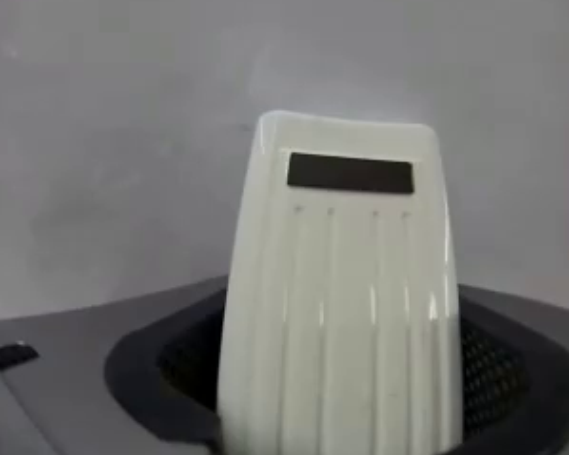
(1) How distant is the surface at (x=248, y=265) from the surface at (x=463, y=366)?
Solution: 6.5 cm.
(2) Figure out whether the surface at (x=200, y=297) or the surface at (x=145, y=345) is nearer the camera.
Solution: The surface at (x=145, y=345).
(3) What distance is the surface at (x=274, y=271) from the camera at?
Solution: 7.4 cm.
